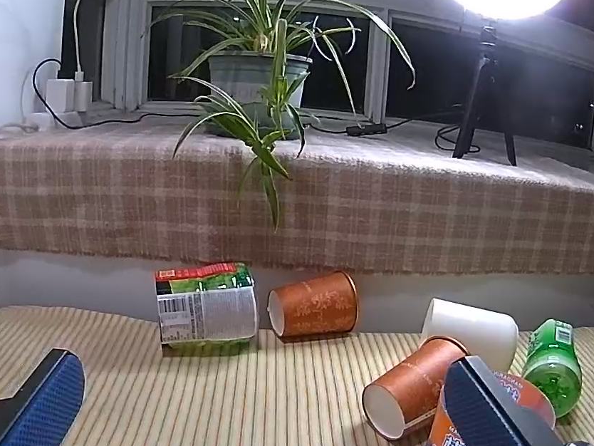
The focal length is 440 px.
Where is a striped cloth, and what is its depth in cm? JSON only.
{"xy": [387, 204], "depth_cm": 47.6}
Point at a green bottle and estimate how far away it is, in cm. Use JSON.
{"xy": [553, 365], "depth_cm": 31.6}
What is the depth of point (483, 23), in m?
0.524
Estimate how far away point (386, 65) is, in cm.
112.7
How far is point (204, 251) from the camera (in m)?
0.493
